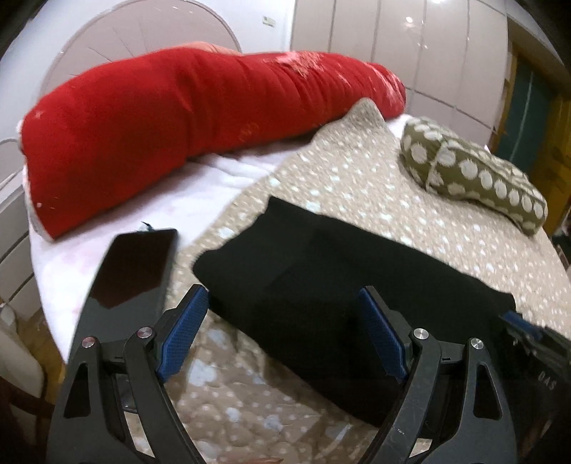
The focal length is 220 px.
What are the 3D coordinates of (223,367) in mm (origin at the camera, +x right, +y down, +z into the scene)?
(-35, 79, 109)

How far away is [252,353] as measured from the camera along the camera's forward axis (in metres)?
0.119

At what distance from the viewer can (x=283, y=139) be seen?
1.328 feet

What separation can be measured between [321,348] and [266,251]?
0.079 metres

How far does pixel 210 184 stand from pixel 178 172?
6.4cm

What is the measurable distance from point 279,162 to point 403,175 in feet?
0.756

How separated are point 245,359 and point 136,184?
0.222 meters

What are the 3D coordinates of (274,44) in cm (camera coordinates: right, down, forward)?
(-7.3, -176.0, 147.7)

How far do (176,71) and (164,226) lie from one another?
0.177 m

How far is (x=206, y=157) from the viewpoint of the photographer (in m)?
0.293

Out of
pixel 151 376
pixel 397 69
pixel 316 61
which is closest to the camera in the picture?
pixel 151 376

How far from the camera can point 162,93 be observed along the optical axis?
17.1 centimetres

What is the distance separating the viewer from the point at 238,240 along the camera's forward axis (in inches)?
6.58

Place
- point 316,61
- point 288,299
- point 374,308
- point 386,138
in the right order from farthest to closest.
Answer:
point 386,138 > point 316,61 > point 288,299 > point 374,308

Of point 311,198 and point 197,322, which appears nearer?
point 197,322

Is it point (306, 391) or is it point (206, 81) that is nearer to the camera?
point (306, 391)

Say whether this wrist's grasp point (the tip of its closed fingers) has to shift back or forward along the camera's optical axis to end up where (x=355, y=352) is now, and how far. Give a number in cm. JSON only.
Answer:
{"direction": "back", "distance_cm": 2.3}

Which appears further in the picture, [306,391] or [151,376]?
[306,391]

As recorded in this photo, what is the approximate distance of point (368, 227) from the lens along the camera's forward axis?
22.0 centimetres

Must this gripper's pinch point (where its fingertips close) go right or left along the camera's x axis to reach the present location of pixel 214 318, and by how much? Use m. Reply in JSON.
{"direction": "left", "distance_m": 0.045}

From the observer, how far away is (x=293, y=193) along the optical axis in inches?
9.60

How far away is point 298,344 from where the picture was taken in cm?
11.6

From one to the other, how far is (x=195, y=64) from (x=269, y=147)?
8.17 inches

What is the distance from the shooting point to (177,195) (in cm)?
24.5

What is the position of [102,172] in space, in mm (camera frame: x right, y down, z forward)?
(-182, -61, 160)

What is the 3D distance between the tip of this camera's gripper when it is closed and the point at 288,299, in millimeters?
7

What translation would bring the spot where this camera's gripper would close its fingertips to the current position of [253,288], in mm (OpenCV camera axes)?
(-18, 0, 3)
